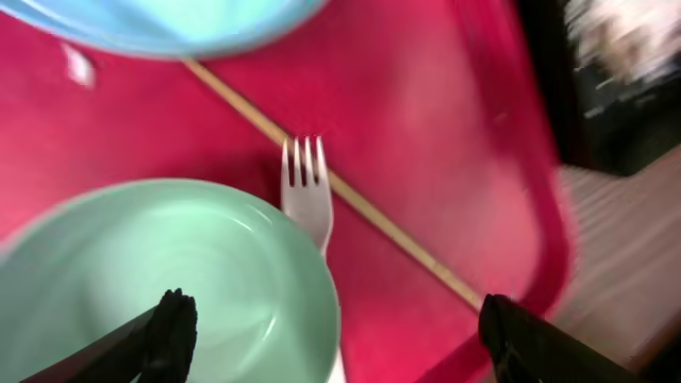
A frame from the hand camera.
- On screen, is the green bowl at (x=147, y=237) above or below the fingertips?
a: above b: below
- a
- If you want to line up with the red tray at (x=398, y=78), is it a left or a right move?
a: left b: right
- b
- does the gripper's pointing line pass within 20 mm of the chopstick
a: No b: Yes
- a
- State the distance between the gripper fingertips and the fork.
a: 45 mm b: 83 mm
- b
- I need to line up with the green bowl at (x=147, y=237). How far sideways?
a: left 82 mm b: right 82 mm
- a
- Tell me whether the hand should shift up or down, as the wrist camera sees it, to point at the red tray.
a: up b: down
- a
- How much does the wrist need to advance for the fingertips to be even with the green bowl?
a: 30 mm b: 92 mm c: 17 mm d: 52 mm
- d
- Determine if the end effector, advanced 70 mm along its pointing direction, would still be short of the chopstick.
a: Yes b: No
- a
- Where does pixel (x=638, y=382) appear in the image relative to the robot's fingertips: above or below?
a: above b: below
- b
